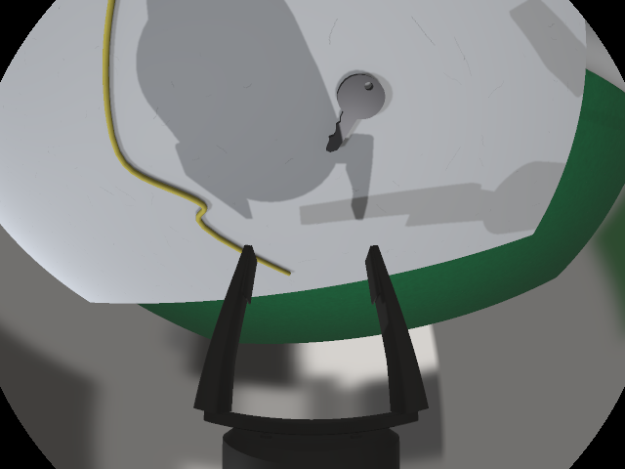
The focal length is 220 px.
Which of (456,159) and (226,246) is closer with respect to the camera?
(456,159)

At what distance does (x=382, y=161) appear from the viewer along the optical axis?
11.1 centimetres

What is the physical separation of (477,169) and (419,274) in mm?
2131

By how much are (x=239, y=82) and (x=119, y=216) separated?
6.51 inches

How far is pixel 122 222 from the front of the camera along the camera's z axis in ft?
0.48

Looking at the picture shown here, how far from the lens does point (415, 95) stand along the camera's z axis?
0.08 m

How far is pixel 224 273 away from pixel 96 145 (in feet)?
0.56

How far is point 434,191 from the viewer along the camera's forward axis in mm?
124

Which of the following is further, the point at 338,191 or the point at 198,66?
the point at 338,191

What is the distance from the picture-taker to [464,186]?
0.12 m

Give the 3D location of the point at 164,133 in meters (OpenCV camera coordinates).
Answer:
(-0.083, -0.057, 0.092)

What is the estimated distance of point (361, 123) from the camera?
9.4cm

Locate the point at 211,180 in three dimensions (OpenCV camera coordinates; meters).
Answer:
(-0.062, -0.033, 0.120)

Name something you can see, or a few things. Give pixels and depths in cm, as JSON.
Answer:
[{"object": "key", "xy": [355, 106], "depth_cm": 8.4}]

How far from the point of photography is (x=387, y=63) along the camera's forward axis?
7.0 cm

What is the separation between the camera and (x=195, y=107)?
0.276ft

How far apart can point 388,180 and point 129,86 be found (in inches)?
6.28

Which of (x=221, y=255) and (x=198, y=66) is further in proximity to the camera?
(x=221, y=255)
